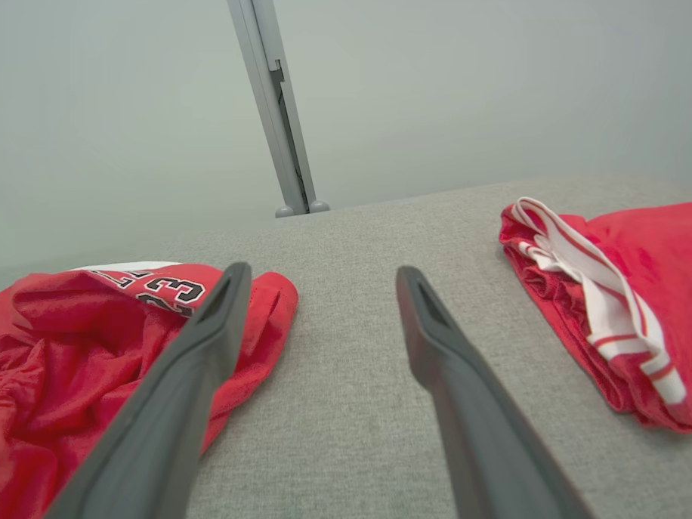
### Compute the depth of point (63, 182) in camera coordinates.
about 27.8in

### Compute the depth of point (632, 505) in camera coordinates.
about 6.0in

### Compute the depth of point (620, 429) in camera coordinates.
about 7.0in

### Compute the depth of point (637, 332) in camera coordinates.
about 6.8in

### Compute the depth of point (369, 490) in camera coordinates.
about 6.7in

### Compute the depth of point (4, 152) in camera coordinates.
about 26.5in

